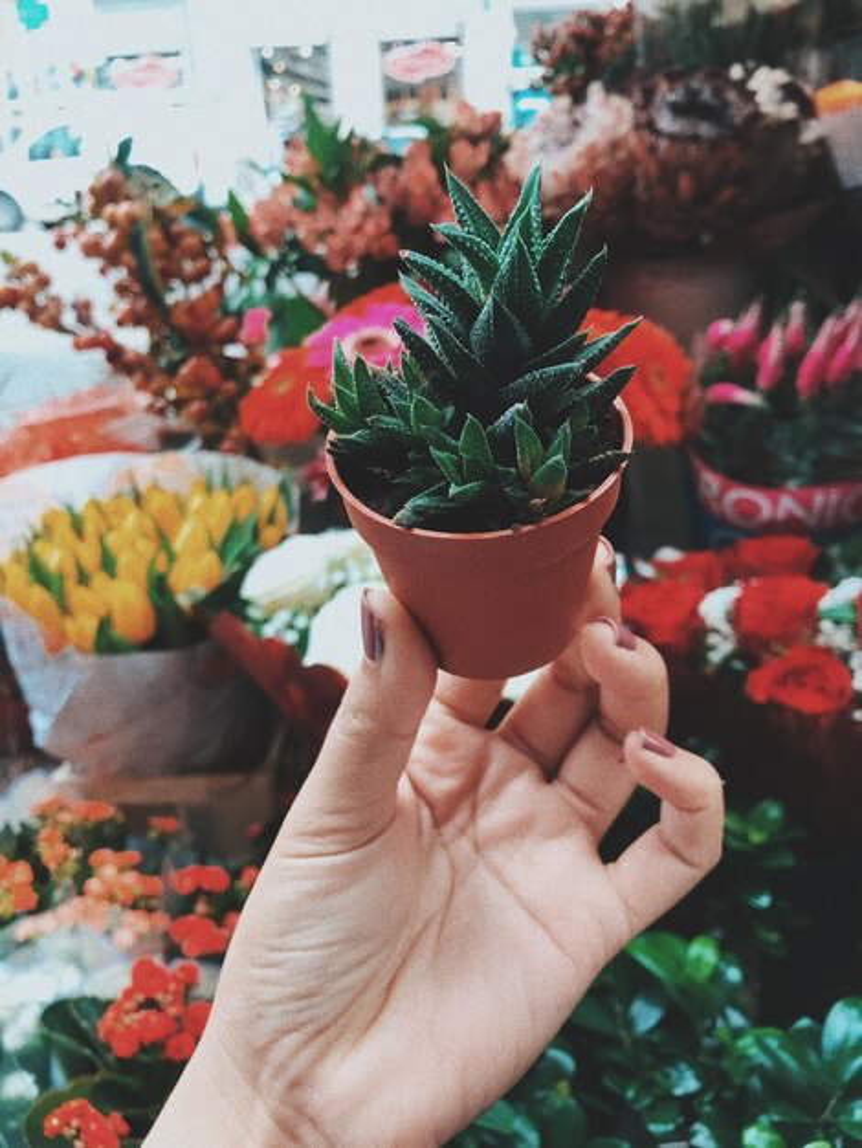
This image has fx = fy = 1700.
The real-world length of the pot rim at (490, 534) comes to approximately 2 inches.
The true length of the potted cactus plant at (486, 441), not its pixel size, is 4 inches.
